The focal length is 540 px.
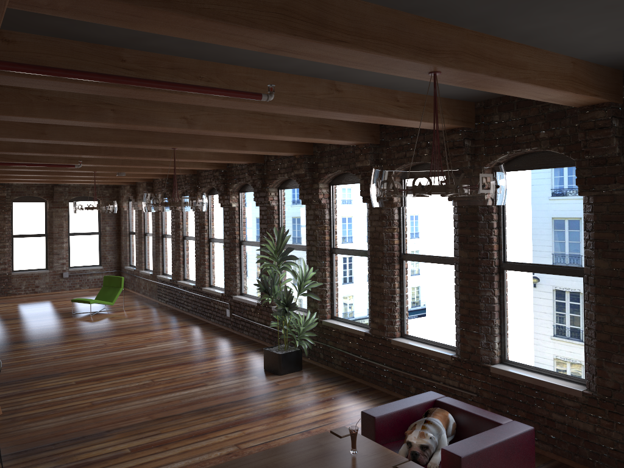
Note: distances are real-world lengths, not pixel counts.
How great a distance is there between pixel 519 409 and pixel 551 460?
501 millimetres

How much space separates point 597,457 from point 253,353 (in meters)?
5.36

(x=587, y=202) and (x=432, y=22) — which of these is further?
(x=587, y=202)

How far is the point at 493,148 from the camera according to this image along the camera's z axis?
5388 millimetres

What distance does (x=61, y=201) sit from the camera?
15.8m

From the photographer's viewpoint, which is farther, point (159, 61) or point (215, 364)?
point (215, 364)

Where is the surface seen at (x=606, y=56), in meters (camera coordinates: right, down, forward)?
(2.15, -1.11, 3.95)

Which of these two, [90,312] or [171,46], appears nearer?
[171,46]

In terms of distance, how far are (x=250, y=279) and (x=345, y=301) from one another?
2.87 m

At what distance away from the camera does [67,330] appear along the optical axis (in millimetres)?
10691

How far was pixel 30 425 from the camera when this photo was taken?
5.89m

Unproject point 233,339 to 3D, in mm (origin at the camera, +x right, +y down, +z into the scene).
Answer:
(-1419, 2349, 9705)

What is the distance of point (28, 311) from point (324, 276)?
860cm

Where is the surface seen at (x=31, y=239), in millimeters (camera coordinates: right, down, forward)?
(-8097, 887, 15577)

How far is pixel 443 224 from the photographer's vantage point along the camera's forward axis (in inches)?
246

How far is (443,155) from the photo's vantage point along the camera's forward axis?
5693 millimetres

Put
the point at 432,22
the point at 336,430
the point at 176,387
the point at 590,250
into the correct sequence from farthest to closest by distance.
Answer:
the point at 176,387, the point at 590,250, the point at 336,430, the point at 432,22

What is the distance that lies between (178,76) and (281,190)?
5.46 m

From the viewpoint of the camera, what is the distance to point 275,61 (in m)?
3.93

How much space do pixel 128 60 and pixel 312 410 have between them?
173 inches

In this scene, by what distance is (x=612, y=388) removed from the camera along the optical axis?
4.50m

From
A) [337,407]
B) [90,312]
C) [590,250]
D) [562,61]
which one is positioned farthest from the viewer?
[90,312]

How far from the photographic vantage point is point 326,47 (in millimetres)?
2729
